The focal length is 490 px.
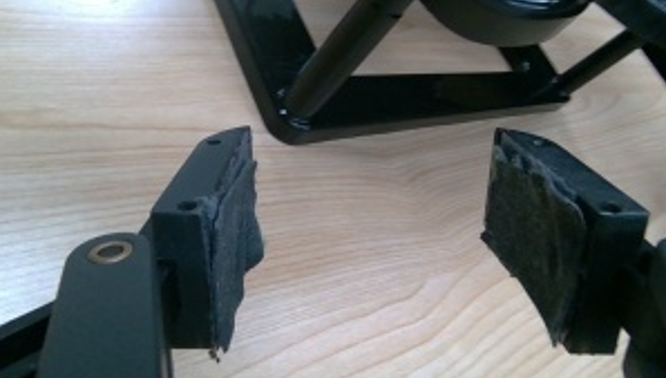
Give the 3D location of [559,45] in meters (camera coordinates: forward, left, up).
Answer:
(0.439, -0.207, 0.131)

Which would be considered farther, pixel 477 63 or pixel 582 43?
pixel 582 43

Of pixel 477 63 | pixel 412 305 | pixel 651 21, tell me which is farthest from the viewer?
pixel 477 63

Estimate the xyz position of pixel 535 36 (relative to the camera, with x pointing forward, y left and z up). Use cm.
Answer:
(16.5, -7.0, 5.3)

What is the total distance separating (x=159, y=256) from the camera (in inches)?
2.92

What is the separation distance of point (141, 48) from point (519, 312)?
0.697 ft

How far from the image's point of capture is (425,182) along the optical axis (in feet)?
0.820

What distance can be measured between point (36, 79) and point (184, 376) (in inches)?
4.42

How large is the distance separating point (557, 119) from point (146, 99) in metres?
0.301

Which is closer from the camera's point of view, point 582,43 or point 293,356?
point 293,356

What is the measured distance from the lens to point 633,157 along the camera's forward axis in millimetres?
406

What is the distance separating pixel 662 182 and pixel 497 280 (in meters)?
0.266

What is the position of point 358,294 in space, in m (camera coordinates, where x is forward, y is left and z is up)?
(0.197, -0.010, -0.042)

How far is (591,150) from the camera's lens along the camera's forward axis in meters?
0.369

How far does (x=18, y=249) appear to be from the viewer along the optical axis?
14.0cm

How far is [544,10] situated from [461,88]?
0.134 meters

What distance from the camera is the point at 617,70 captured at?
1.605ft

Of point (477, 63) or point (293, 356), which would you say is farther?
point (477, 63)

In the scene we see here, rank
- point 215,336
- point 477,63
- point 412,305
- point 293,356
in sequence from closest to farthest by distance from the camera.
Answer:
1. point 215,336
2. point 293,356
3. point 412,305
4. point 477,63

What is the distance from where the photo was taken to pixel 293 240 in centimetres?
19.2

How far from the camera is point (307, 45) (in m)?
0.231

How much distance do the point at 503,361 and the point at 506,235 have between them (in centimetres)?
14.5

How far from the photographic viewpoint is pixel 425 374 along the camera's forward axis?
19.7 centimetres
